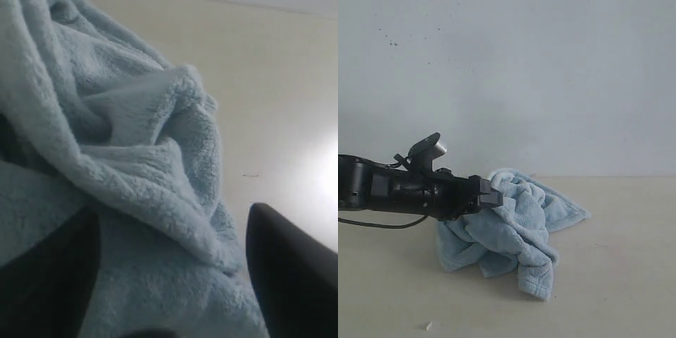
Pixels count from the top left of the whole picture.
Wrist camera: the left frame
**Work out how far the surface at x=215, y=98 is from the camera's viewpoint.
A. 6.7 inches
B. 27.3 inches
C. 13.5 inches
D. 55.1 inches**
C.

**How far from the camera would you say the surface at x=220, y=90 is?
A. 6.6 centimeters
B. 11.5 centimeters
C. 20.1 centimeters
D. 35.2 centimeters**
D.

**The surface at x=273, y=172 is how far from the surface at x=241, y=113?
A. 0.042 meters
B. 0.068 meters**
B.

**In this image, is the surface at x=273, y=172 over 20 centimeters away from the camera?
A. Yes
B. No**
A.

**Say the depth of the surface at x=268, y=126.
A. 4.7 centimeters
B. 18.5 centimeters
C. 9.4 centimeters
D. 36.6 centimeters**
D.

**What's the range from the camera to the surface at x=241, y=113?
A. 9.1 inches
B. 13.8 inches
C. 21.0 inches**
B.

